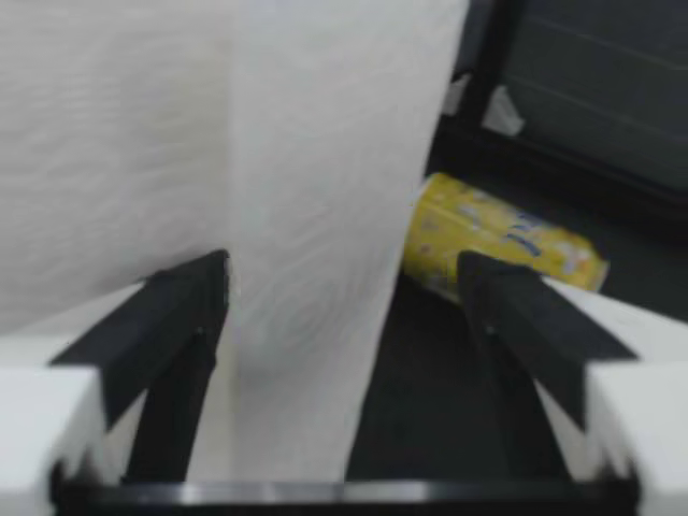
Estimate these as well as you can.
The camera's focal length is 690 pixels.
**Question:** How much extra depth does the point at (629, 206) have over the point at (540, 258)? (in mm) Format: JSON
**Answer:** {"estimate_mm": 133}

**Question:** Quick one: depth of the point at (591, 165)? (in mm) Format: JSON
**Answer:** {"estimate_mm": 545}

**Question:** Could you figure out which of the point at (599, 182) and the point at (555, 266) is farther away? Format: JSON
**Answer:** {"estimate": "point at (599, 182)"}

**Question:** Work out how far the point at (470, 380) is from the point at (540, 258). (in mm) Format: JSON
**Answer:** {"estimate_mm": 80}

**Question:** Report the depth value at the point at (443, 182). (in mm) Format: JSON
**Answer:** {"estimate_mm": 430}

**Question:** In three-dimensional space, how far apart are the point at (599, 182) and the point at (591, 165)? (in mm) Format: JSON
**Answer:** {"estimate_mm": 19}

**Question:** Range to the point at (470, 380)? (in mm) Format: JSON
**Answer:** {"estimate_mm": 393}

